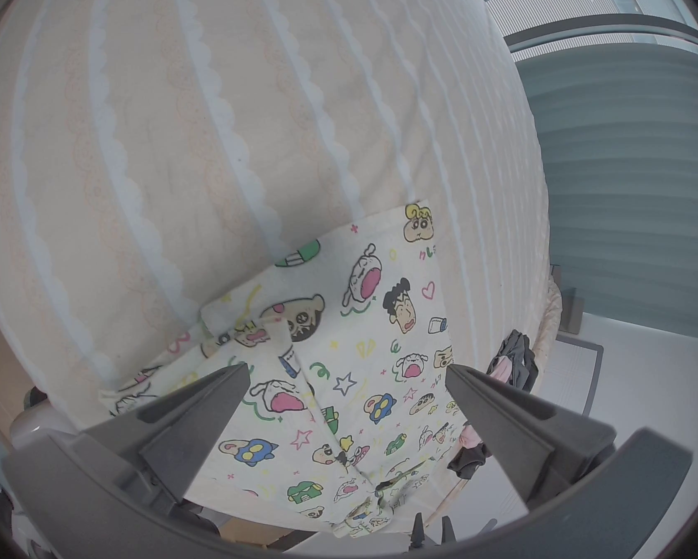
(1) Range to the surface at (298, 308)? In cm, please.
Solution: I'd estimate 16.6 centimetres.
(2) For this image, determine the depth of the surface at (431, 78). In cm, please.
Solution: About 22.1 centimetres.
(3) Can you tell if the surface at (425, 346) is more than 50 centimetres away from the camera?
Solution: nope
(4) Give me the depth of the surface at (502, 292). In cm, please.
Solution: Estimated at 44.7 centimetres.
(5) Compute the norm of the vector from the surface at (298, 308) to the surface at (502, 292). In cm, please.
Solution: Somewhere around 49.2 centimetres.
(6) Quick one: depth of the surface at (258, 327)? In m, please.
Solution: That's 0.147 metres.
